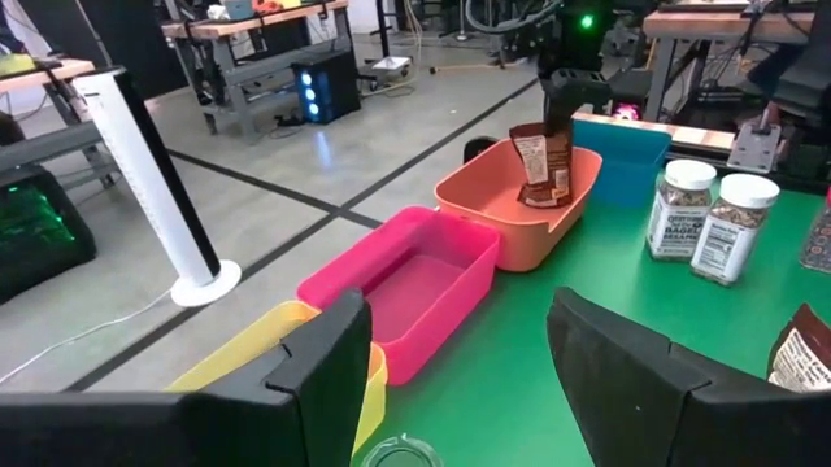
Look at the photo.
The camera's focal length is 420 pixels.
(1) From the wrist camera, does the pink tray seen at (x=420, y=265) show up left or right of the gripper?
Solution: left
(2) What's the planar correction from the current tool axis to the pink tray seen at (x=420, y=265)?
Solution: left 1.1 cm, then down 15.2 cm
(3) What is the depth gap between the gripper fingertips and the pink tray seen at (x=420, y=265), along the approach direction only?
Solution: 37.4 cm
